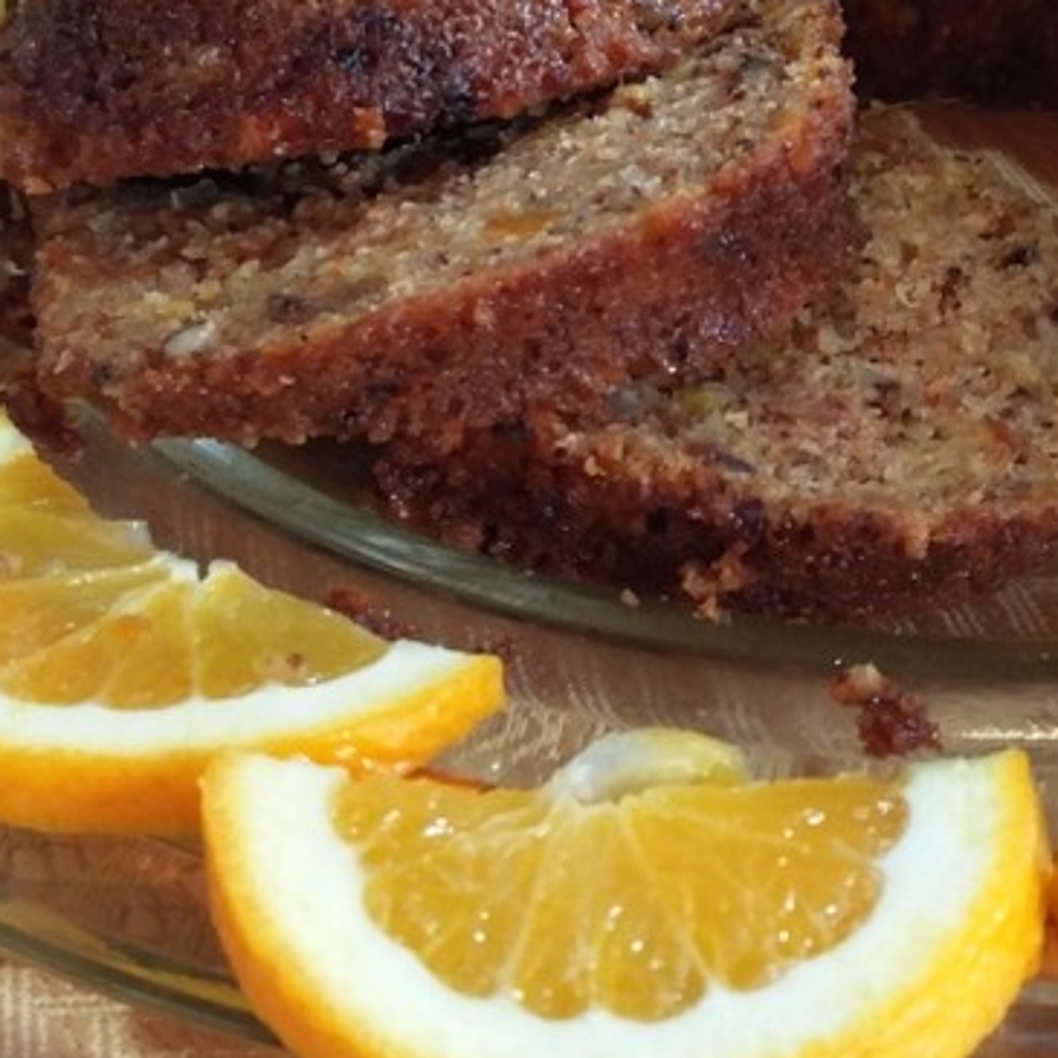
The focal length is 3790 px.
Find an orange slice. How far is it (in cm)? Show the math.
Pixel: (633, 946)
Endpoints: (227, 946), (1036, 946)
Apparent size = 1036 - 227 = 809 px
Real size ~ 7.0 cm
Depth = focal length * real size / apparent size = 3790 * 7.0 / 809 = 32.8 cm
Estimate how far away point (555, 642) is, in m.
0.391
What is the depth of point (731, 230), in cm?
42.3
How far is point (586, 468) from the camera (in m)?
0.401
